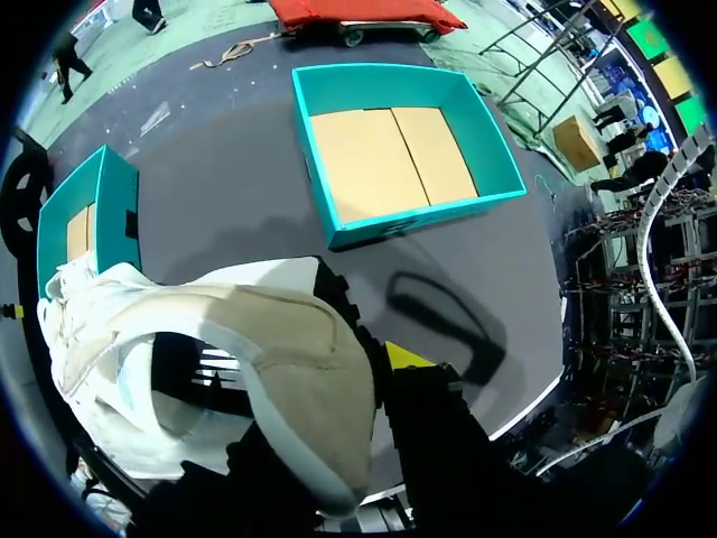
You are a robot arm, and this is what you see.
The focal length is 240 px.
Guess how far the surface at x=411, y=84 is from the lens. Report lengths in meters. ~0.396 m.
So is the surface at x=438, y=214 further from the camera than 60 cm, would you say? Nope.
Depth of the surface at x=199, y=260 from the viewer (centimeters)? ~36.0 cm.
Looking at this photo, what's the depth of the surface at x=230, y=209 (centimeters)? ~38.2 cm.
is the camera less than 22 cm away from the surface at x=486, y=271 Nope.
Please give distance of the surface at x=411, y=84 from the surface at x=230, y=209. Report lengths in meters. ~0.442 m.
